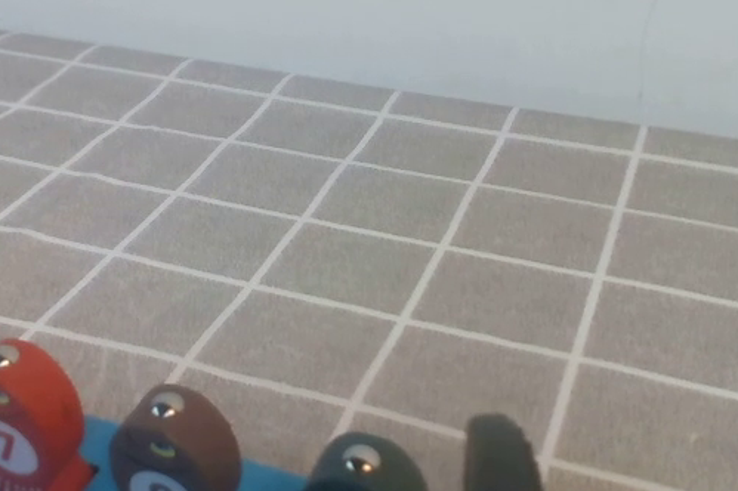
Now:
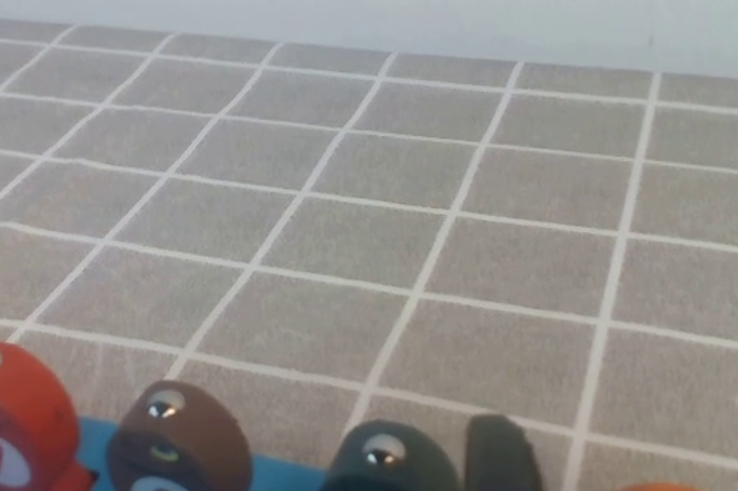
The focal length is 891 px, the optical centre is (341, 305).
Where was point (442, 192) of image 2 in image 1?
[434, 227]
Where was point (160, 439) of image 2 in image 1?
[160, 437]
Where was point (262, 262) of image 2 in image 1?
[261, 281]
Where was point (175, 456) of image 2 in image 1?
[172, 453]
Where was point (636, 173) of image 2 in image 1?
[616, 220]
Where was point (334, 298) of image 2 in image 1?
[327, 319]
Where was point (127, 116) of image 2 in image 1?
[142, 134]
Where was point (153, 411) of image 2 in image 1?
[155, 411]
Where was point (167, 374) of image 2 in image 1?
[167, 380]
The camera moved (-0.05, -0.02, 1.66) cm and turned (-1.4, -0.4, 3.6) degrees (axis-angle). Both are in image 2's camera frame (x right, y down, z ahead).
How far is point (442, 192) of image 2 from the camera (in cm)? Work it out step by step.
Match in image 1: (434, 227)
Lens distortion: small
Without the rotation = (434, 227) rotated by (1.4, 0.4, -3.6) degrees = (435, 199)
Parallax in x = 435 - 442 = -7 px, too small to triangulate
Depth ≈ 27.8 cm
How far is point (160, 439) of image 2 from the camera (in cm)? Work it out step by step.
Match in image 1: (160, 437)
Lens distortion: small
Without the rotation = (160, 437) rotated by (1.4, 0.4, -3.6) degrees = (175, 426)
Parallax in x = 175 - 160 = 15 px
Pixels from centre = 175 - 341 = -166 px
Depth = (focal length · move right - pixels from centre · move ahead) / parallax = (891 · (-0.05) - (-166) · 1.66) / 15 = (-44.55 - (-275.56)) / 15 = 231.01 / 15 = 15.4 cm
